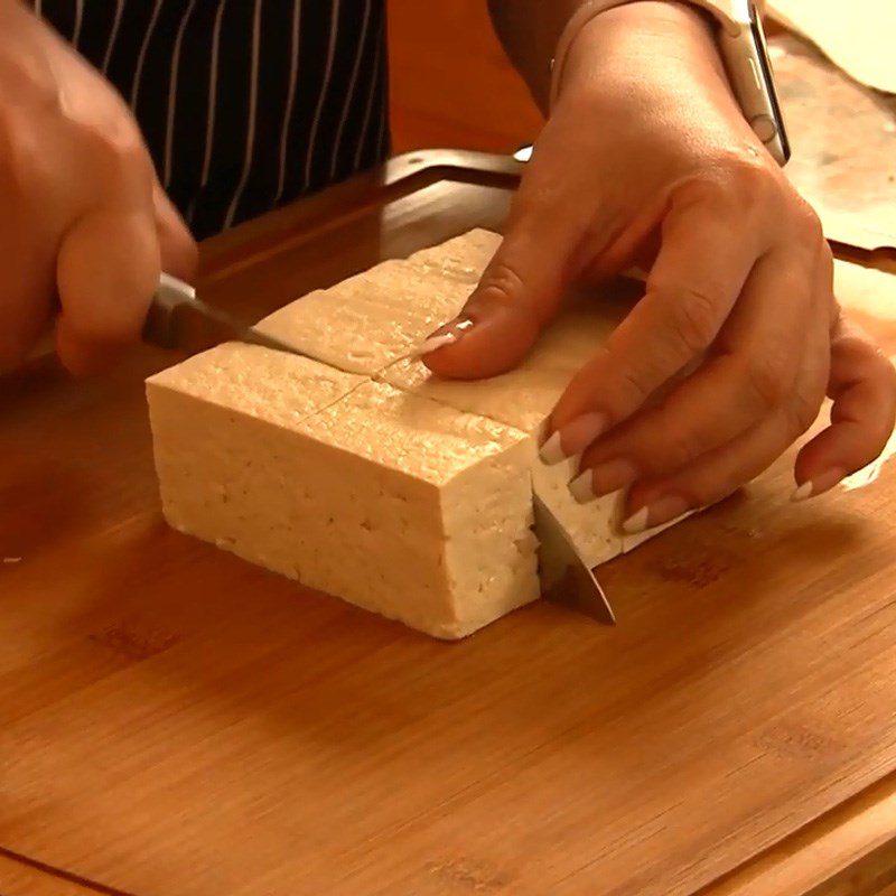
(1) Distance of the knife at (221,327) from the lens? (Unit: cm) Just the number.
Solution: 68.0
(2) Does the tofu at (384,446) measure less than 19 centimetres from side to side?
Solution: yes
